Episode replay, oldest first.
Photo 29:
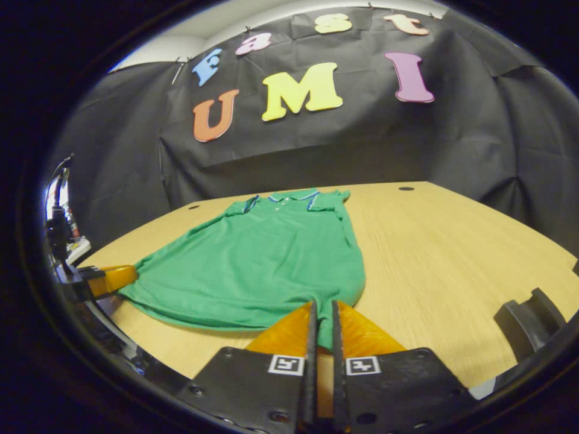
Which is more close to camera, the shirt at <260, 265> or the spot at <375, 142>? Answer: the shirt at <260, 265>
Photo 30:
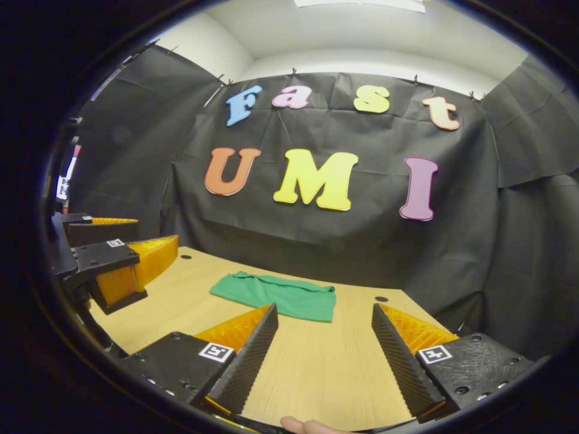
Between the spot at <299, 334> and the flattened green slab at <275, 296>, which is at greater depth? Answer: the flattened green slab at <275, 296>
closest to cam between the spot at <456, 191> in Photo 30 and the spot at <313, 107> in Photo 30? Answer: the spot at <456, 191> in Photo 30
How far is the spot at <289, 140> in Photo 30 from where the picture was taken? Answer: 92.7cm
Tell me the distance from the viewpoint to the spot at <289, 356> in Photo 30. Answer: 30.3cm
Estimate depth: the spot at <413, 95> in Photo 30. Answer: 71.9cm
